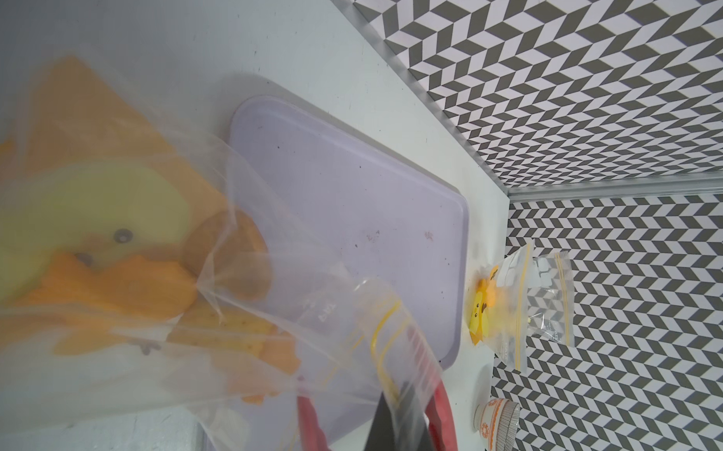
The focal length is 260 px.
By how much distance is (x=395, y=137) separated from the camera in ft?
1.156

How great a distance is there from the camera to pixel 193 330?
17.4 cm

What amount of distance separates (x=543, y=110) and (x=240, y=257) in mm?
454

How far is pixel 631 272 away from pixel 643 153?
26.3cm

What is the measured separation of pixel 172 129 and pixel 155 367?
140mm

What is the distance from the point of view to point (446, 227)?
1.444 ft

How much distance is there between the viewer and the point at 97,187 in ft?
0.496

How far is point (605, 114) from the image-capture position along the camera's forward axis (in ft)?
1.239

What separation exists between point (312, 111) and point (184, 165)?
4.93 inches

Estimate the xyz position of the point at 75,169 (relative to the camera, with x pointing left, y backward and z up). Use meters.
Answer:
(0.145, -0.146, 0.026)

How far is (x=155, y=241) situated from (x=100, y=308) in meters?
0.040

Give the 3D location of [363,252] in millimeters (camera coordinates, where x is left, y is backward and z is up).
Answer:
(-4, -299, -30)

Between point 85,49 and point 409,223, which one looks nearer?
point 85,49

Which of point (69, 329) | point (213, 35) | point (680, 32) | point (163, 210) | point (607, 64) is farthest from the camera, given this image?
point (607, 64)

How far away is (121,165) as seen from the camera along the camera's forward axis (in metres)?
0.158

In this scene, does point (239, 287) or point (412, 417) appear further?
point (239, 287)

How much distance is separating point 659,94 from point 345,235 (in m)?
0.451

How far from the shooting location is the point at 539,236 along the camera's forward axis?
2.232 ft

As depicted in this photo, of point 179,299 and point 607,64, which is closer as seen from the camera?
point 179,299

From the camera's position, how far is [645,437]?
0.514 m

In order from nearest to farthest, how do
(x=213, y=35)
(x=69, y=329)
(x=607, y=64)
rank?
(x=69, y=329) < (x=213, y=35) < (x=607, y=64)

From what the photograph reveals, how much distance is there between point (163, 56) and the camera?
0.572 ft

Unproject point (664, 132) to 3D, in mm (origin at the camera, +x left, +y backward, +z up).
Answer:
(-493, -397, 144)
